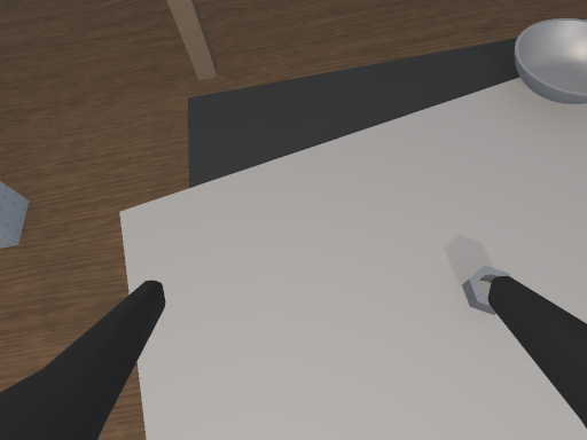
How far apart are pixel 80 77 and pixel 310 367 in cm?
189.5

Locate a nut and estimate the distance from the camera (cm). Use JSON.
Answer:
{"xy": [474, 289], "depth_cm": 21.9}

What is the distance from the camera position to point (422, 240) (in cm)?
25.1

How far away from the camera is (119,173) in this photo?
52.59 inches

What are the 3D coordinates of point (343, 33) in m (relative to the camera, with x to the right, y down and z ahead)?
(0.231, -0.865, 1.603)

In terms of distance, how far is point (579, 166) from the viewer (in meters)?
0.268

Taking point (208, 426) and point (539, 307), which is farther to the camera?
point (208, 426)

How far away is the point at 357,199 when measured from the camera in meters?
0.272

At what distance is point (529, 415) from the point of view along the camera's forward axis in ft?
0.646

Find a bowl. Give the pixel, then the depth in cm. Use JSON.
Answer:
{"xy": [554, 60], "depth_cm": 31.6}

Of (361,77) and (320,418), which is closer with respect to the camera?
(320,418)

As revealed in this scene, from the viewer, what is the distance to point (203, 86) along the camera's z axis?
1.522 meters

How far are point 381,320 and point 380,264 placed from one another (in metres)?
0.039

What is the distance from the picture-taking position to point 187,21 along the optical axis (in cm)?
130.3

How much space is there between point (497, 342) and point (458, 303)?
0.031 m

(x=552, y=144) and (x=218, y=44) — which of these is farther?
(x=218, y=44)

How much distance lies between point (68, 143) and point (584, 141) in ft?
5.457

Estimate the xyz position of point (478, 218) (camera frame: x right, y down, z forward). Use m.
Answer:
(0.137, -0.001, 0.255)

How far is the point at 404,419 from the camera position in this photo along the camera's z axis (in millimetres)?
201
